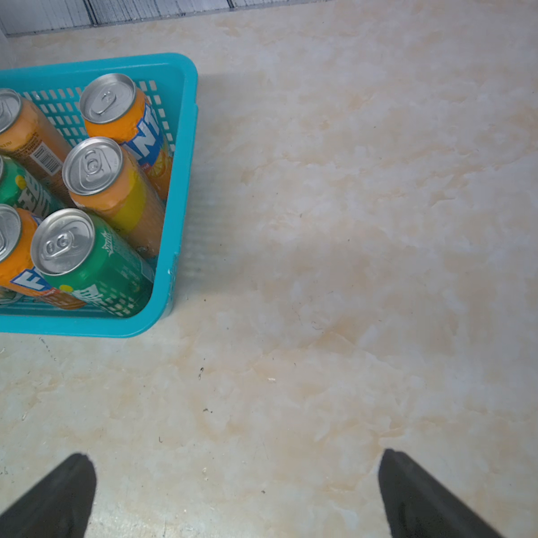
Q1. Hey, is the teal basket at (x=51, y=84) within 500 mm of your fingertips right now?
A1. Yes.

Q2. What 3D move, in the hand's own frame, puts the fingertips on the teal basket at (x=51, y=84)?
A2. 208 mm left, 123 mm up, 322 mm forward.

